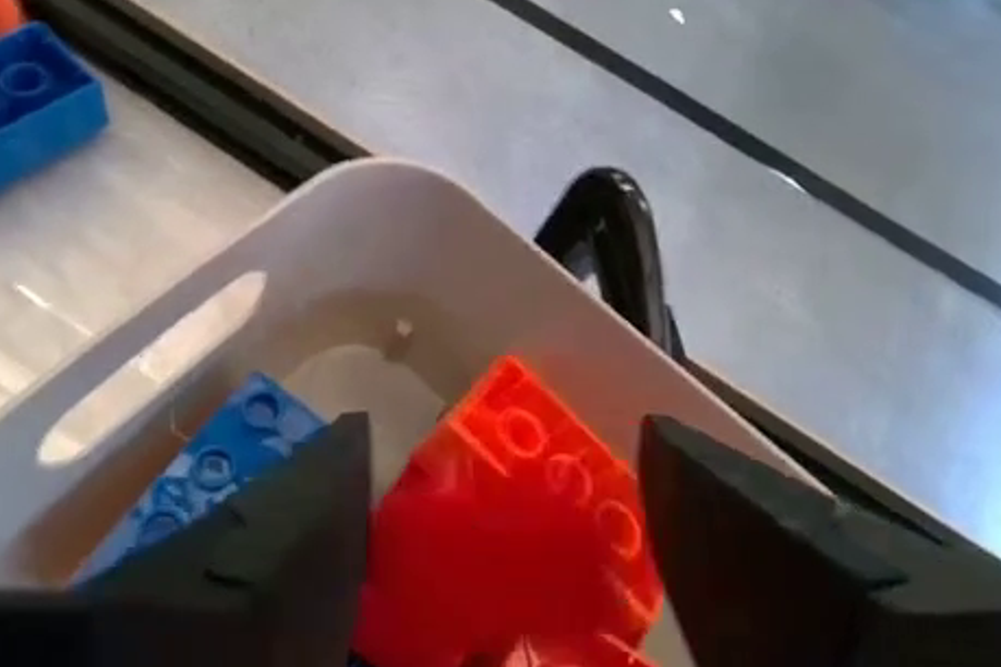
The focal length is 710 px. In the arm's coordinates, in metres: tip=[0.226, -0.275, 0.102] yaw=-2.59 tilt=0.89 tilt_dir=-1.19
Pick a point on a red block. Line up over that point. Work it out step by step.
Red block: pixel (507, 508)
Going straight down, the gripper lands at: (425, 536)
Error right in the picture ≈ 0.018 m
Error up in the picture ≈ 0.006 m
Picture right, in the arm's axes = (cos(yaw), sin(yaw)) = (cos(-2.59), sin(-2.59)) = (-0.852, -0.524)
Picture up, in the arm's axes = (-sin(yaw), cos(yaw)) = (0.524, -0.852)
Move = error right × picture right + error up × picture up = 0.018 × (-0.852, -0.524) + 0.006 × (0.524, -0.852) = (-0.012, -0.015) m
New position = tip + move = (0.226, -0.275) + (-0.012, -0.015) = (0.214, -0.290) m
Length of the move = √((-0.012)² + (-0.015)²) = 0.019 m
Already lined up (within 0.02 m)? 0.019 < 0.02, so yes
